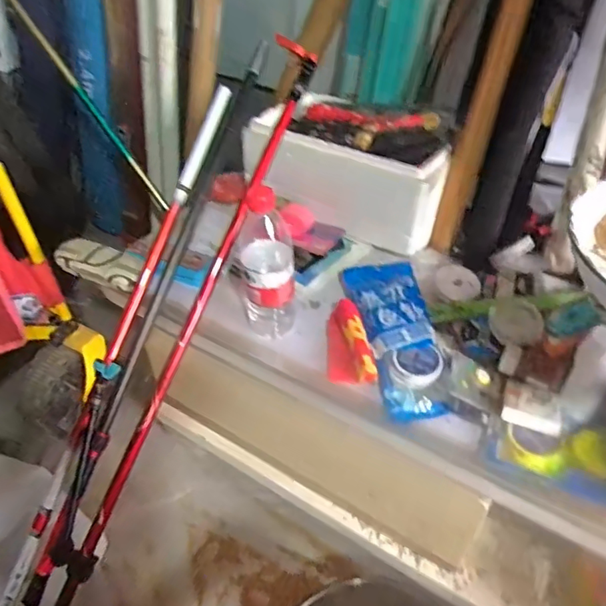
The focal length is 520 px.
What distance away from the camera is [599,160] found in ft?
2.179

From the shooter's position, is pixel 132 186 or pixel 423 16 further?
pixel 132 186

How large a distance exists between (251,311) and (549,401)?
1.231ft

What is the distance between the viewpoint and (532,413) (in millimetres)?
573

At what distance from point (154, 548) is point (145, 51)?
3.401ft

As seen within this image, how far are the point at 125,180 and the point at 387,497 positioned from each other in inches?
37.75

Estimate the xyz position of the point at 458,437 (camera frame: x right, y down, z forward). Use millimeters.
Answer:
(173, 150, 582)

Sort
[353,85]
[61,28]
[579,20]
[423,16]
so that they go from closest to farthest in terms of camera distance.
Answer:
1. [579,20]
2. [423,16]
3. [353,85]
4. [61,28]

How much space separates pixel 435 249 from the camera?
0.803 metres

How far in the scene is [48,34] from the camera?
1170 mm

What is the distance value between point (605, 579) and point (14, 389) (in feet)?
3.152

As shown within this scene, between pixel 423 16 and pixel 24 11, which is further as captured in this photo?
pixel 24 11

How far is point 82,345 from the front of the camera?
1001mm

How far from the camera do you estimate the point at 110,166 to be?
1.239 m

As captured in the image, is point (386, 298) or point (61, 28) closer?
point (386, 298)

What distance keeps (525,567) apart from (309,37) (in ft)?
3.369

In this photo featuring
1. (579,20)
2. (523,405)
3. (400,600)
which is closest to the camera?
(523,405)

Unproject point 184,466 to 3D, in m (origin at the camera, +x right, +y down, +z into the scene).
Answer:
(-0.242, 0.334, 1.069)

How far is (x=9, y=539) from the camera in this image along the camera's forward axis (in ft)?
2.608

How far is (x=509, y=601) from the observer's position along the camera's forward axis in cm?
75.8

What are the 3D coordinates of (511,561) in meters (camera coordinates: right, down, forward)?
(0.319, 0.395, 0.799)

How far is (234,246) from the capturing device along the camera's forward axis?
2.312 ft

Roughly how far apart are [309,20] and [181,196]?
0.550 m
